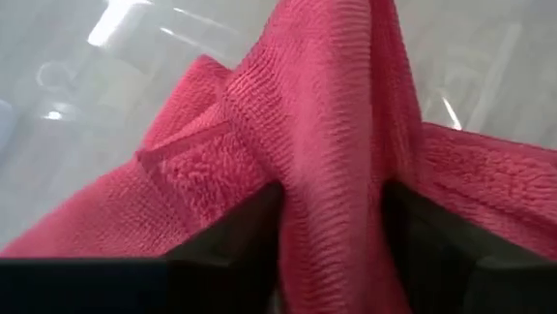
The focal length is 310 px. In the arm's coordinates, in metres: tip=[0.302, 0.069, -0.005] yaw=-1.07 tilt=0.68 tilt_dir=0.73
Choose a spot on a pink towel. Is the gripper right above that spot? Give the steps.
Pink towel: pixel (325, 149)
Where the gripper would land: (336, 197)
Offset right in the image ≈ 0.001 m
Offset up in the image ≈ 0.008 m
Image right, in the arm's axes = (cos(yaw), sin(yaw)) = (cos(-1.07), sin(-1.07)) = (0.480, -0.877)
Image up, in the arm's axes = (-sin(yaw), cos(yaw)) = (0.877, 0.480)
Move = offset right × image right + offset up × image up = 0.001 × (0.480, -0.877) + 0.008 × (0.877, 0.480) = (0.007, 0.003) m
Goal = tip + move = (0.302, 0.069) + (0.007, 0.003) = (0.309, 0.072) m
Length of the move = √(0.007² + 0.003²) = 0.008 m
Lined up (within 0.02 m)? 0.008 < 0.02, so yes
